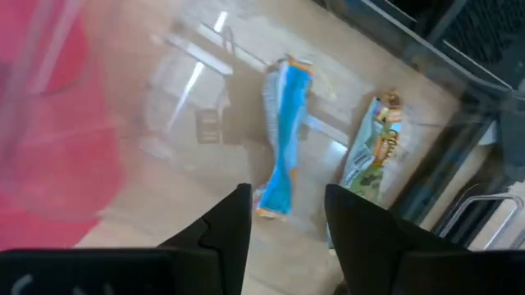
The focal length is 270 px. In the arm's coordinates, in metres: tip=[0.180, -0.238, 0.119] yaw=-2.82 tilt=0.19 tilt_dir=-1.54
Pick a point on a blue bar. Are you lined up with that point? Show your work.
Blue bar: at (282, 141)
Going straight down, the gripper lands at: (268, 145)
Offset right in the image ≈ 0.010 m
Offset up in the image ≈ 0.006 m
Image right, in the arm's axes = (cos(yaw), sin(yaw)) = (cos(-2.82), sin(-2.82)) = (-0.949, -0.316)
Image up, in the arm's axes = (-sin(yaw), cos(yaw)) = (0.316, -0.949)
Move = offset right * image right + offset up * image up = 0.010 * (-0.949, -0.316) + 0.006 * (0.316, -0.949) = (-0.008, -0.009) m
Goal = tip + move = (0.180, -0.238) + (-0.008, -0.009) = (0.172, -0.247) m
Distance to move = sqrt((-0.008)^2 + (-0.009)^2) = 0.012 m
Lined up (within 0.02 m)? 0.012 < 0.02, so yes
